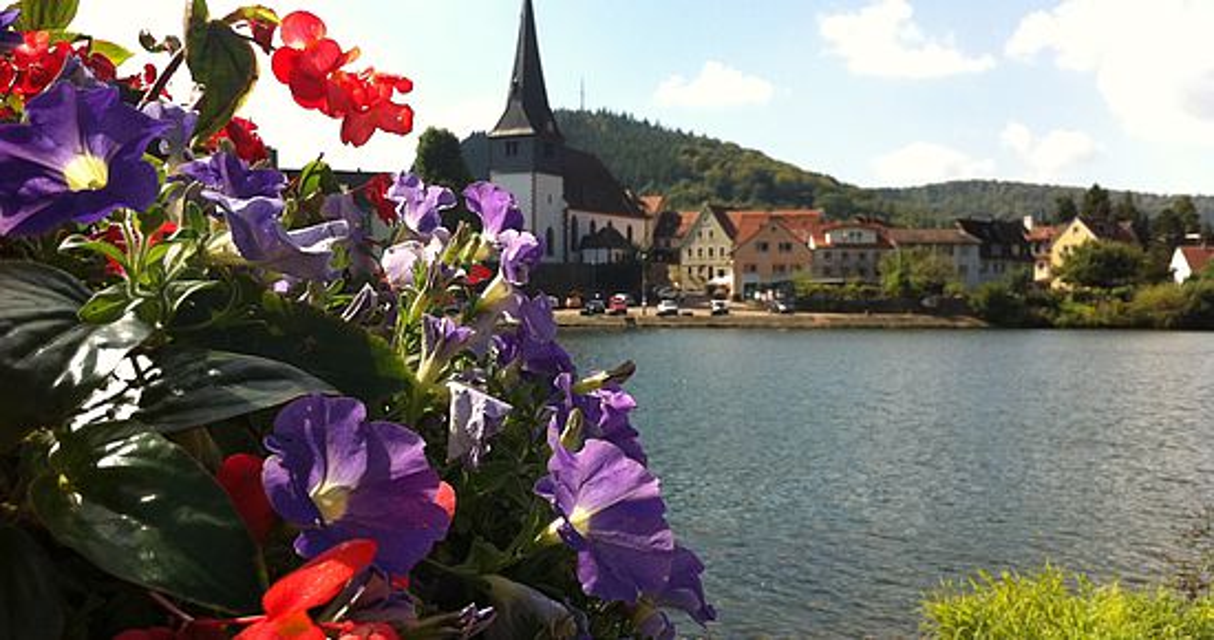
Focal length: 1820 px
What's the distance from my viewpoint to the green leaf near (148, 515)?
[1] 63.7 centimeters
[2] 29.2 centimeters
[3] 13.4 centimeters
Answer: 1
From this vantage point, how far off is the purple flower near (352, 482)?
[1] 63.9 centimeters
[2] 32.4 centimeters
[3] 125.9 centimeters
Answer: 1
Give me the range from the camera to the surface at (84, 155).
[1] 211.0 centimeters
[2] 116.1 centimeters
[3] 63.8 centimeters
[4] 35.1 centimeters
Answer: 3
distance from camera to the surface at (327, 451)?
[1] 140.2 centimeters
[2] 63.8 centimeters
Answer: 2
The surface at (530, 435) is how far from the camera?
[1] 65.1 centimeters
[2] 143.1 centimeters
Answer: 1
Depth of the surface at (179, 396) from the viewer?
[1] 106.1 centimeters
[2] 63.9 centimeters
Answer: 2
